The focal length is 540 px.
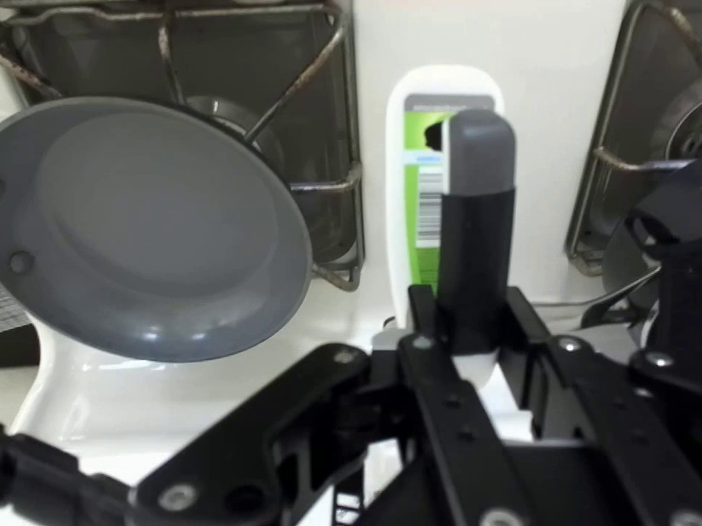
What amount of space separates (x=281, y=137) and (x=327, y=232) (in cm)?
8.5

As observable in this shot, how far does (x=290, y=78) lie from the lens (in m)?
0.366

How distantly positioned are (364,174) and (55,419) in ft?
1.070

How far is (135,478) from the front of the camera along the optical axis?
1.179ft

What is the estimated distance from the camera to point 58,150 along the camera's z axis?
33.3cm

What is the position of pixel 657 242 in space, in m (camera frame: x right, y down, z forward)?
(0.163, -0.011, 0.280)

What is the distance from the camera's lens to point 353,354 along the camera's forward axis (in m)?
0.120

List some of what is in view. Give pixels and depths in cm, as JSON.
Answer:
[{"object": "grey skillet", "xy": [142, 226], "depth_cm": 38.0}]

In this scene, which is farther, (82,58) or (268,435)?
(82,58)

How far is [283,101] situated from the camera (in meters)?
0.323

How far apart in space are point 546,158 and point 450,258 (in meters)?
0.285

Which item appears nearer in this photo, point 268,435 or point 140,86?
point 268,435

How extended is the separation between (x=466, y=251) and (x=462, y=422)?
0.059m

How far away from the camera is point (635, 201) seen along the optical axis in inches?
16.30

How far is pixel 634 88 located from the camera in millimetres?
366

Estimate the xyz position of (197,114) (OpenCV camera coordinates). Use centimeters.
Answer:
(-8.1, -7.9, 28.7)

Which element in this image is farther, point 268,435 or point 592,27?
point 592,27

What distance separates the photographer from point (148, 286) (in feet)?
1.353
